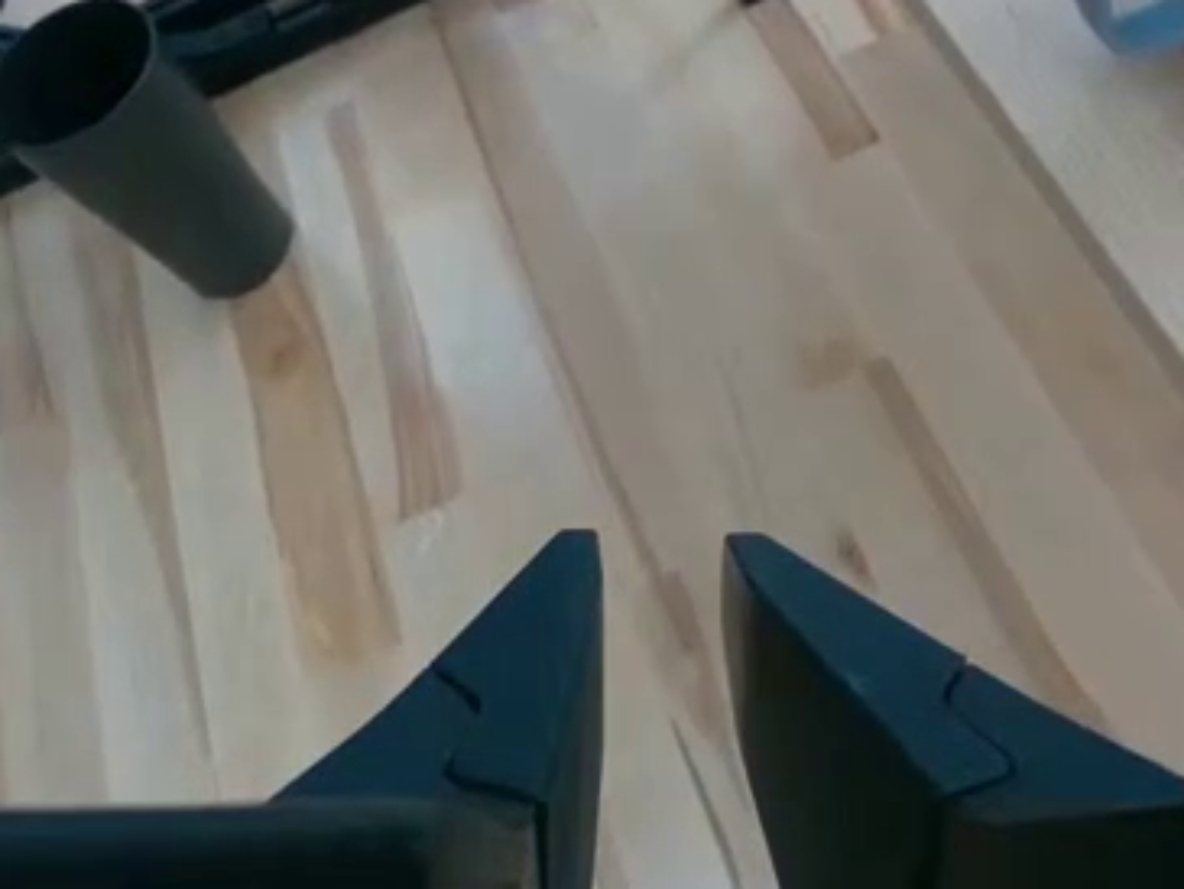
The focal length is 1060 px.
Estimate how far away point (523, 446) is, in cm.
44.3
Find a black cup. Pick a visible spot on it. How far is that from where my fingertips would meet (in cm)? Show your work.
Where the fingertips would meet: pixel (687, 580), depth ≈ 10.9 cm
Black cup: pixel (160, 147), depth ≈ 42.4 cm
Forward = object depth - fingertip depth = 42.4 - 10.9 = 31.5 cm
Right of the fingertips ≈ -18.2 cm
Down from the fingertips ≈ -12.1 cm
Straight-line distance = sqrt(forward^2 + right^2 + down^2) = sqrt(31.5^2 + (-18.2)^2 + (-12.1)^2) = 38.3 cm
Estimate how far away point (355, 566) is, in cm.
43.7
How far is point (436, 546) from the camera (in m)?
0.433
